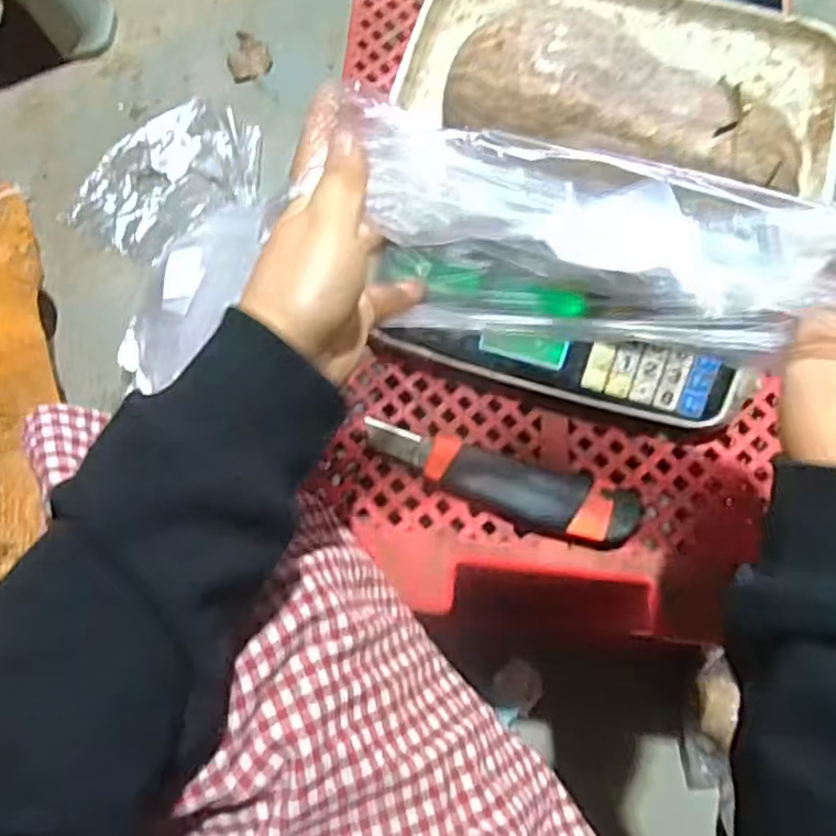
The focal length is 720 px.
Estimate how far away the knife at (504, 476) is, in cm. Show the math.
Edges: (368, 446), (641, 523)
Actual span across the line of sight ≈ 19.3 cm
Apparent span = √((641 - 368)² + (523 - 446)²) = 284 px
Distance = focal length · actual span / apparent span = 720 · 19.3 / 284 = 48.9 cm
